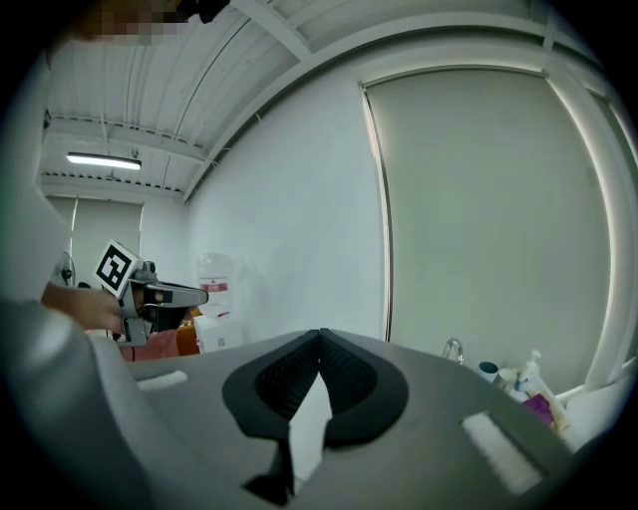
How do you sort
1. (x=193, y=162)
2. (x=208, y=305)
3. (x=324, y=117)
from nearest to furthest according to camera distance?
(x=324, y=117)
(x=208, y=305)
(x=193, y=162)

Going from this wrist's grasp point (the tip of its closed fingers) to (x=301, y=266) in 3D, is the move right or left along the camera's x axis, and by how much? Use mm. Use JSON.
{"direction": "left", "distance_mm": 90}

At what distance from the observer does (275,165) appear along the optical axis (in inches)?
37.96

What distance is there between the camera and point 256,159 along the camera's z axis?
3.670ft

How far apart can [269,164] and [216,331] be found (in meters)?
1.253

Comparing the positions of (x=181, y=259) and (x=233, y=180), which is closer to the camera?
(x=233, y=180)

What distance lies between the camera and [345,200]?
67.6 cm

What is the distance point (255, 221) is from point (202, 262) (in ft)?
1.552

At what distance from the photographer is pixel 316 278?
0.748 meters

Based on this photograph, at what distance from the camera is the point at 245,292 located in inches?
43.60

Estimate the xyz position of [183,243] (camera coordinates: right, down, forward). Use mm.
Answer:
(-3041, -279, 2705)

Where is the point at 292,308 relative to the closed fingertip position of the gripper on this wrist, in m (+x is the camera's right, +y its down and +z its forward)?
(-0.148, 0.247, 0.725)

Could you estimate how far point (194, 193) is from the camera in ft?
7.844

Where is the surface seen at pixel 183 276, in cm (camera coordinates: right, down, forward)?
(-298.1, 45.0, 264.2)

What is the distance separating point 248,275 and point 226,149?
1.760 meters

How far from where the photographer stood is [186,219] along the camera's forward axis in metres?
2.755

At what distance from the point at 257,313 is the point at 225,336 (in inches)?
11.32

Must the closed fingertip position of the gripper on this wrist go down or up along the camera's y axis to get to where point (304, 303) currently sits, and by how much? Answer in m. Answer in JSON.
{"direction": "down", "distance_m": 0.201}

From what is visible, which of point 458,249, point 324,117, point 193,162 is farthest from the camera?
point 193,162

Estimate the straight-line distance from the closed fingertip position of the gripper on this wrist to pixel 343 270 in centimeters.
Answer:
57.5

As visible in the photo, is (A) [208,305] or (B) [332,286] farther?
(A) [208,305]

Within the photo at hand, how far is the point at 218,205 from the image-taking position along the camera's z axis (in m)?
1.512

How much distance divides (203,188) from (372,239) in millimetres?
2746

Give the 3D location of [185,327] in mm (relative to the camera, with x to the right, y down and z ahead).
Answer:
(-1479, 790, 1250)

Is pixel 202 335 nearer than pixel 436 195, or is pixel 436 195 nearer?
pixel 436 195

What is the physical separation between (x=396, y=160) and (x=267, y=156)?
93.4cm

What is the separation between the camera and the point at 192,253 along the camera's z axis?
7.159 feet
